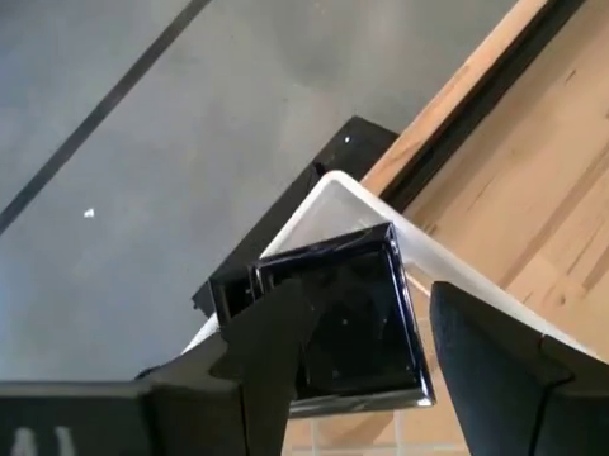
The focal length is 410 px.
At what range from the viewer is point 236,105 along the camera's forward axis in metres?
1.392

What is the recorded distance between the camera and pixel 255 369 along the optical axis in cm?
6.4

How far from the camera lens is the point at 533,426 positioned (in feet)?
0.197

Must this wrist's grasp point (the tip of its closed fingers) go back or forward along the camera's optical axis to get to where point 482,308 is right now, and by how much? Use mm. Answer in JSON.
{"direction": "back", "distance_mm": 22}

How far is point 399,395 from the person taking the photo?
136 mm

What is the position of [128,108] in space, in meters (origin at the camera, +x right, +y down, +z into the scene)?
(-0.628, -0.431, 1.527)

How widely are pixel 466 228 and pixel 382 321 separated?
18.9 centimetres

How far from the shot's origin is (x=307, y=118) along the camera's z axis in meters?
1.302

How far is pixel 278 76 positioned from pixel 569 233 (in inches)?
48.47

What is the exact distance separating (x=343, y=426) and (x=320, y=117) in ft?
3.645

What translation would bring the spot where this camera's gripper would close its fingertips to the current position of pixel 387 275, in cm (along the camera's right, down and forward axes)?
(1.1, -0.4, 3.3)

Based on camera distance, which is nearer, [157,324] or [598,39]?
[598,39]

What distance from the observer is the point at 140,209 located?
55.54 inches

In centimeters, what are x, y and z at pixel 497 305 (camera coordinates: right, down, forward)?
(7.4, 3.0, 15.0)

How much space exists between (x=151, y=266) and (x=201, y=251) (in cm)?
17.7

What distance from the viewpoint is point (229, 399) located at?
5.2cm

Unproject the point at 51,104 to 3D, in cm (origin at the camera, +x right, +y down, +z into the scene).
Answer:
(-97.0, -47.6, 165.2)

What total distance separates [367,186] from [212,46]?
1359 mm

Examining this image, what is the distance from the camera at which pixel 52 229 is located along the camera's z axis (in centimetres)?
150.7

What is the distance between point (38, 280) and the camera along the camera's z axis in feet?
4.841

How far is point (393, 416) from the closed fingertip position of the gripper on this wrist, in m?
0.217

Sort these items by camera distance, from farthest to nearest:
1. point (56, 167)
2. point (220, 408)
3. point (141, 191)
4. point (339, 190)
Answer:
point (56, 167)
point (141, 191)
point (339, 190)
point (220, 408)

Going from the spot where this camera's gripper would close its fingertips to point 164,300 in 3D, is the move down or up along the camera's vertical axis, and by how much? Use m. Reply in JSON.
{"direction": "down", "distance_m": 0.207}

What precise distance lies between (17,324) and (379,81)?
1457mm

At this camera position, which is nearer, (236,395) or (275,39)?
(236,395)

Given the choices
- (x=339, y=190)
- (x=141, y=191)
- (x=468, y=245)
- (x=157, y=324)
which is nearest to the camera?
(x=339, y=190)
